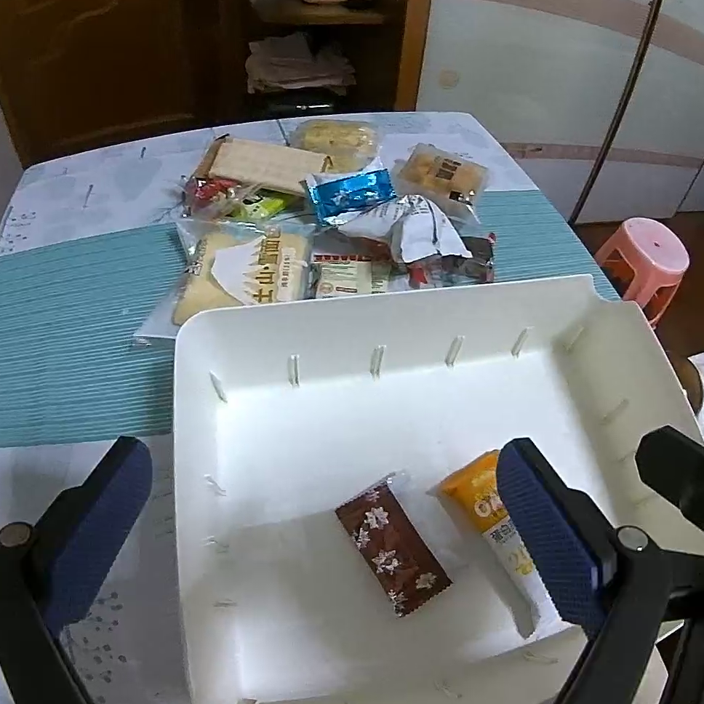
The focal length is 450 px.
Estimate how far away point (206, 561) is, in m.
0.209
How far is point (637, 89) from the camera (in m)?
1.008
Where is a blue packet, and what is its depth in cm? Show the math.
Location: (364, 189)
Edge pixels: (311, 203), (390, 178)
Size in the image = √((390 - 311)² + (203 - 178)²) = 83 px
True size ≈ 8.0 cm
Depth = focal length × true size / size in the image = 450 × 8.0 / 83 = 43.4 cm
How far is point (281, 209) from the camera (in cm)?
43.5
